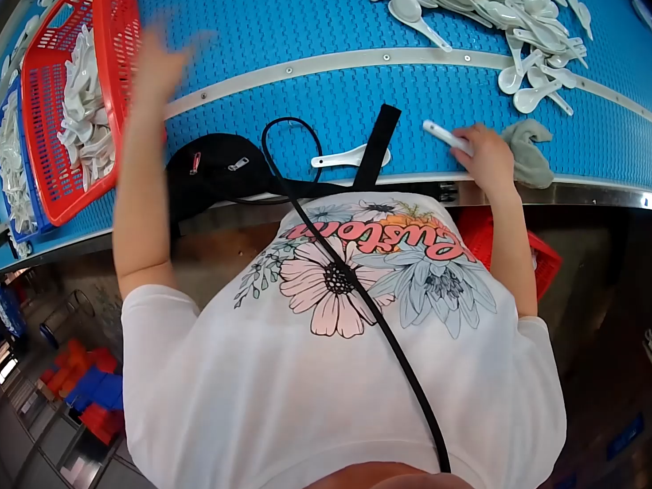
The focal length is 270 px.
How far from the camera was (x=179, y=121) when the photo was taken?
436mm

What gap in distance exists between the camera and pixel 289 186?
1.394 feet

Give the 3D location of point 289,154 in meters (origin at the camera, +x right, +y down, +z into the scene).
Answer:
(-0.060, -0.154, 0.444)

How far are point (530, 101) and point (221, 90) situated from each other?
0.542m

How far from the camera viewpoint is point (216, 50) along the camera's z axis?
37.2 centimetres

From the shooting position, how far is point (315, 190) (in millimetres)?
408

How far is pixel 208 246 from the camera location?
1328mm

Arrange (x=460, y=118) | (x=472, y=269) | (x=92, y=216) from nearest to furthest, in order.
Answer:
(x=472, y=269), (x=460, y=118), (x=92, y=216)

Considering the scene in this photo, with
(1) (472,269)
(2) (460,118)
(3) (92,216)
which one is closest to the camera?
(1) (472,269)

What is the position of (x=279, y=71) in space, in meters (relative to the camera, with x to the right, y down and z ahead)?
(-0.074, -0.291, 0.386)

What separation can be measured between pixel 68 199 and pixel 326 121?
0.615 m

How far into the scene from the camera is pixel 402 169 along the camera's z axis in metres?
0.434

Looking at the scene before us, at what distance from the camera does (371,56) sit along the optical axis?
36.0 centimetres

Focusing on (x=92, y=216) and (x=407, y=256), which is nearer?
(x=407, y=256)

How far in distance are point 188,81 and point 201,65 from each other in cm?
4.2

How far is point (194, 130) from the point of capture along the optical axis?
0.441 meters

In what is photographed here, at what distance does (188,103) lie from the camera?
1.368 ft

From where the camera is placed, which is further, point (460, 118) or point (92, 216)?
point (92, 216)

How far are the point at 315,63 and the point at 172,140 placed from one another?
310 millimetres

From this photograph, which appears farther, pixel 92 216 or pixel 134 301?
pixel 92 216

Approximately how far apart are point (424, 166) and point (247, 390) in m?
0.416

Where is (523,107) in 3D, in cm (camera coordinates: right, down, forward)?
(33.6, -23.7, 32.7)

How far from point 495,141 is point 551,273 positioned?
0.952 meters
